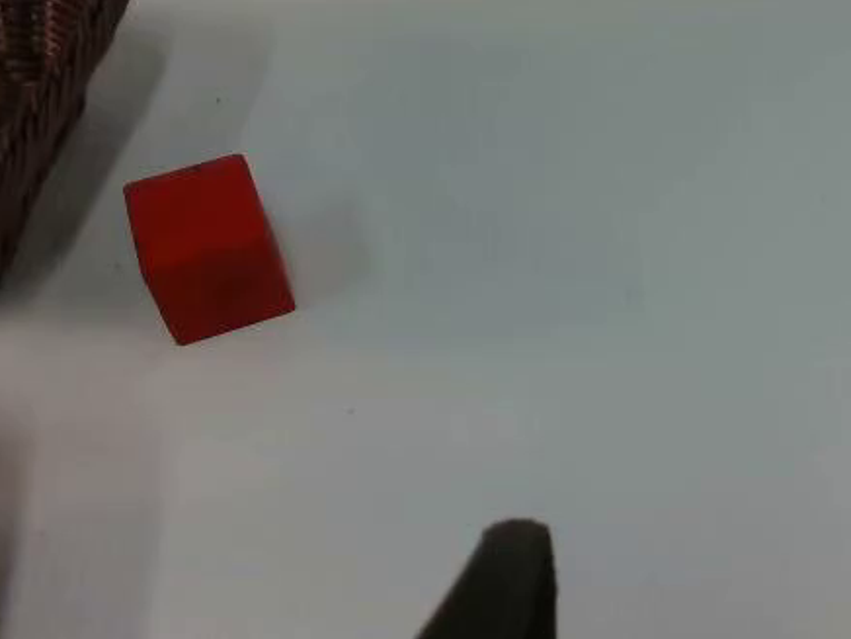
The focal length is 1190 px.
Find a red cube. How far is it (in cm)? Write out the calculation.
Position in the image: (209, 249)
Opposite edges: (180, 170), (233, 331)
Apparent size = √((233 − 180)² + (331 − 170)²) = 169 px
Physical size ≈ 6.8 cm
Distance = focal length × physical size / apparent size = 1190 × 6.8 / 169 = 47.9 cm
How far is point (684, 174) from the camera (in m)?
0.539
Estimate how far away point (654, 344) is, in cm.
47.8
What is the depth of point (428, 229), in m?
0.523
